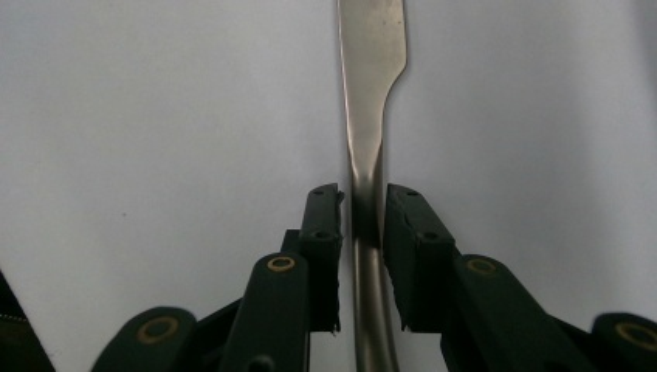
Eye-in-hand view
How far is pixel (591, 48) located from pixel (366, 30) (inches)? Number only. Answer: 2.8
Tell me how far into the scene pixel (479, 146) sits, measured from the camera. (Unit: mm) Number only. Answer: 111
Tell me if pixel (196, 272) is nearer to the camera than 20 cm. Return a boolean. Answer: true
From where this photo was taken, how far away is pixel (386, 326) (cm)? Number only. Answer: 10.1
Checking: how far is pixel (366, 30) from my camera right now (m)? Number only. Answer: 0.106
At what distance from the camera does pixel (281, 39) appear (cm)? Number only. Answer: 10.7
